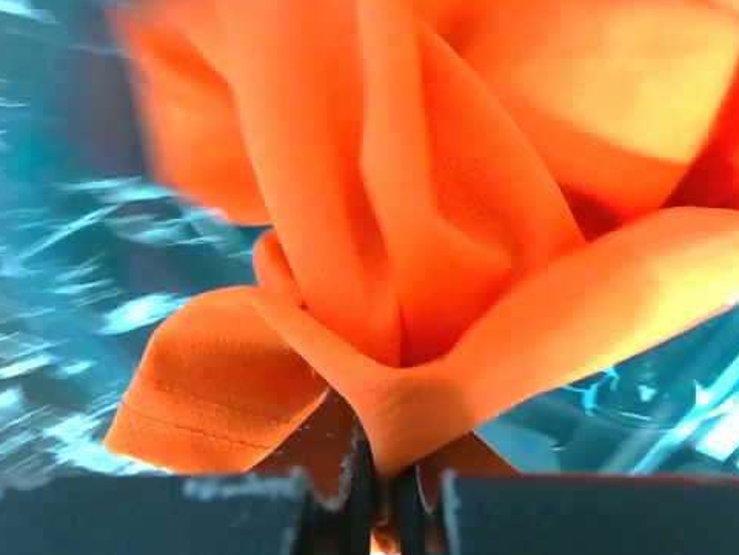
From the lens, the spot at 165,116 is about 25.9 cm away.
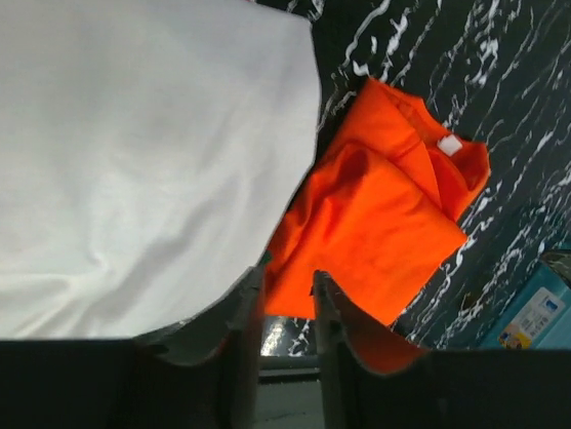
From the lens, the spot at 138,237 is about 28.6 cm away.
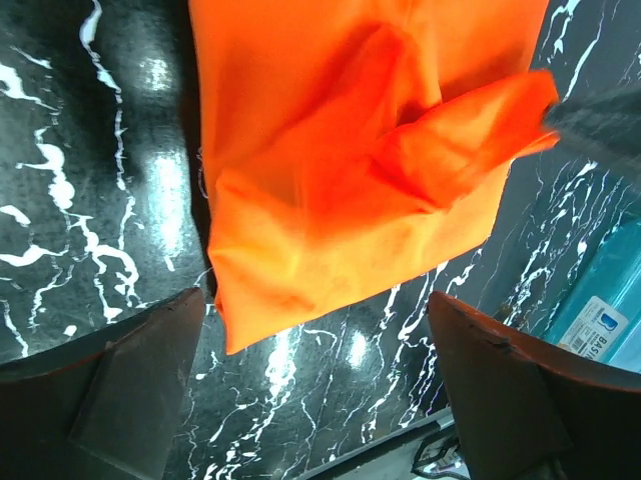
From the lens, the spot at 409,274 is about 26.9 cm away.
